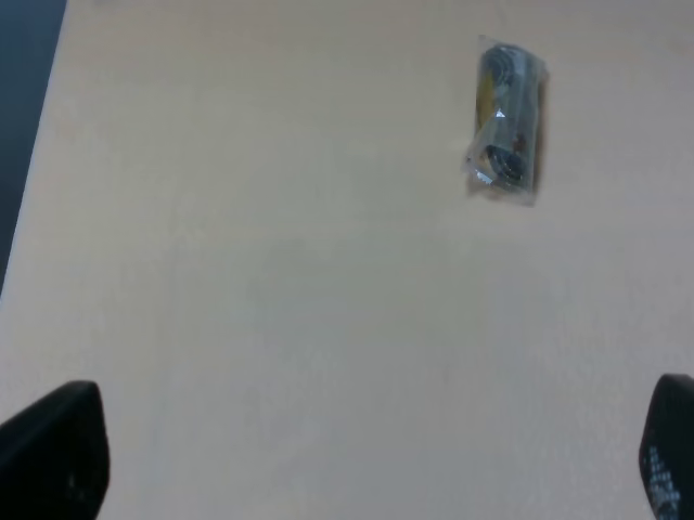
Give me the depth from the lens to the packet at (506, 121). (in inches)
Roughly 16.7 in.
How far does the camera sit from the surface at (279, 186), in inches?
Roughly 17.4 in.
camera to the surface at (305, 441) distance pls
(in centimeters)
Roughly 36.0 cm.
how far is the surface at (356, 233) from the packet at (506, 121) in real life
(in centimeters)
Roughly 12.0 cm.
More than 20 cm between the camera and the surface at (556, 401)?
Yep.
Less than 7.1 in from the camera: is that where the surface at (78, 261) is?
Nope.
